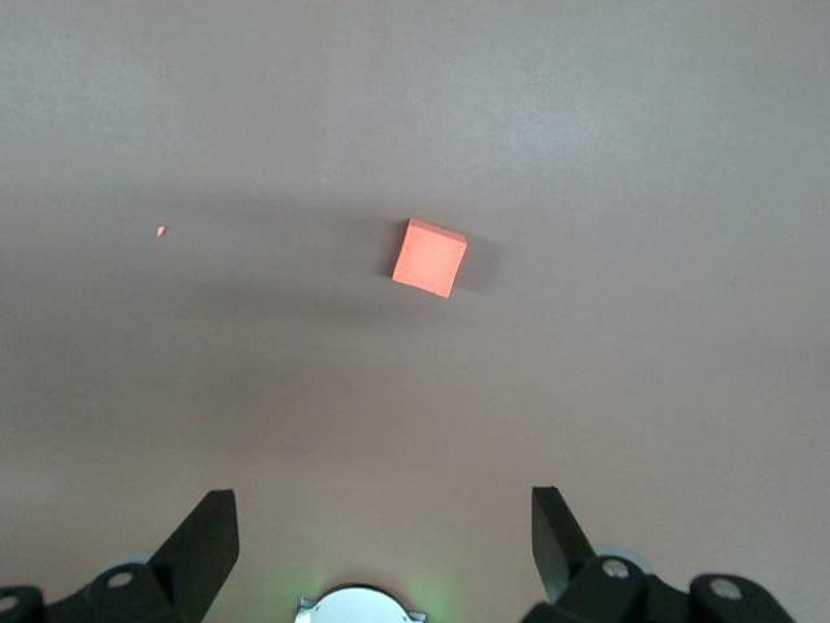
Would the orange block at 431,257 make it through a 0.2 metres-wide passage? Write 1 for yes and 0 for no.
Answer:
1
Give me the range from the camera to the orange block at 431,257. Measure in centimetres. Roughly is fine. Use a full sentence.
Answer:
The camera is separated from the orange block at 431,257 by 52 centimetres.
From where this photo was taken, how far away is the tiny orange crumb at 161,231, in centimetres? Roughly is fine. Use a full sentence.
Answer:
The camera sees the tiny orange crumb at 161,231 at a depth of 58 centimetres.
